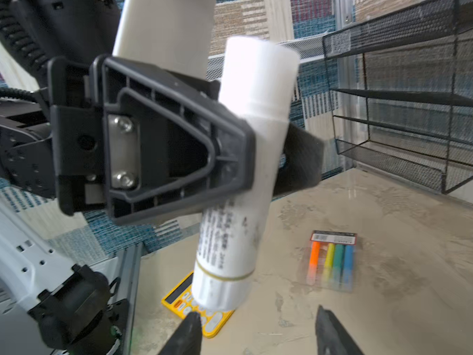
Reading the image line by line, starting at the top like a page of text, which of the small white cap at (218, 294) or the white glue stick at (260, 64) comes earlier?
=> the white glue stick
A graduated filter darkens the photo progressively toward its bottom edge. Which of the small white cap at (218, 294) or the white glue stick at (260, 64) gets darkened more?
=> the small white cap
